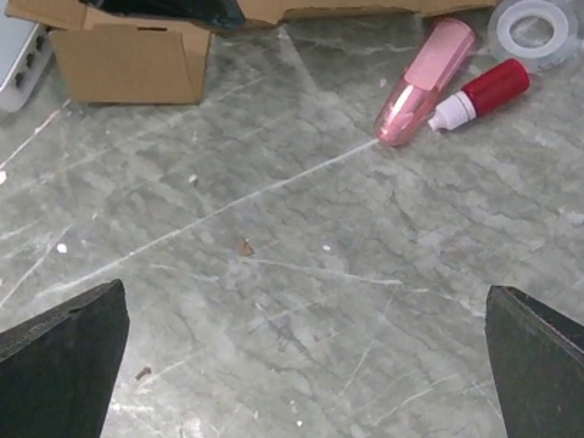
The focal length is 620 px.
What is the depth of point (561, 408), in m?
0.101
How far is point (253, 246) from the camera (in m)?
0.365
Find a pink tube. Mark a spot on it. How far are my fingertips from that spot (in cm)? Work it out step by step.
Where the fingertips would meet: at (305, 302), depth ~ 14.9 cm
Pink tube: at (413, 98), depth ~ 35.9 cm
Ahead = object depth - fingertip depth = 35.9 - 14.9 = 21.0 cm
Right of the fingertips ~ 5.4 cm
Down from the fingertips ~ -9.1 cm
Straight-line distance = sqrt(ahead**2 + right**2 + down**2) = sqrt(21.0**2 + 5.4**2 + (-9.1)**2) = 23.5 cm
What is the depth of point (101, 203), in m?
0.397
